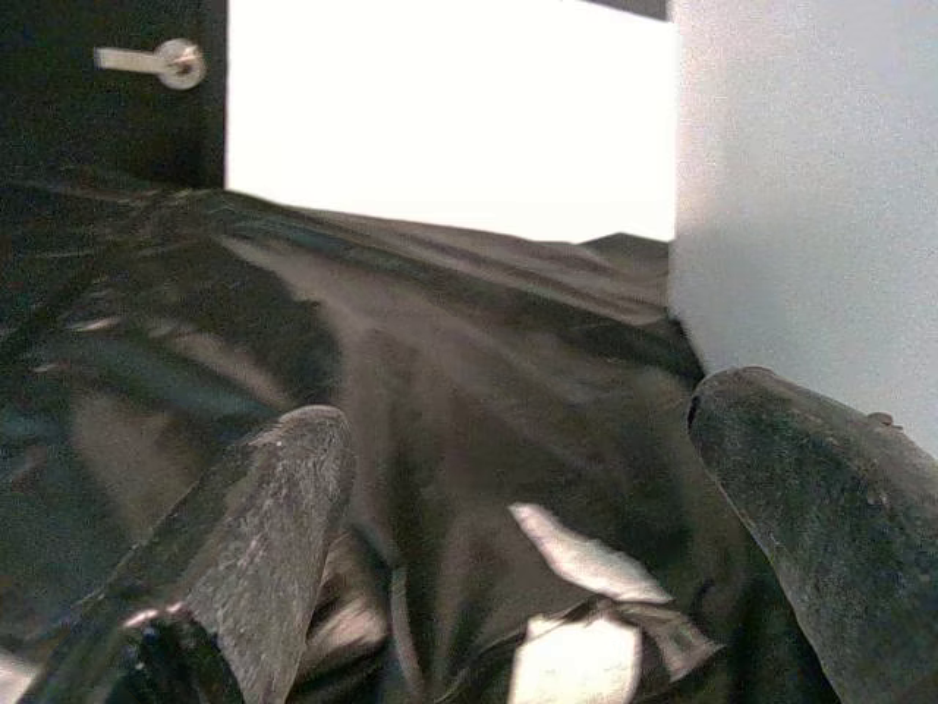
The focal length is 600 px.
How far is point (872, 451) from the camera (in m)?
0.067
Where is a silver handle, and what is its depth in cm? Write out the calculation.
Pixel: (178, 62)
Edge pixels: (95, 63), (204, 63)
Apparent size = 204 − 95 = 109 px
Real size ≈ 14.2 cm
Depth = focal length × real size ÷ apparent size = 600 × 14.2 ÷ 109 = 78.2 cm
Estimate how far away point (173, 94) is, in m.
0.781
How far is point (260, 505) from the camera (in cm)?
6.9
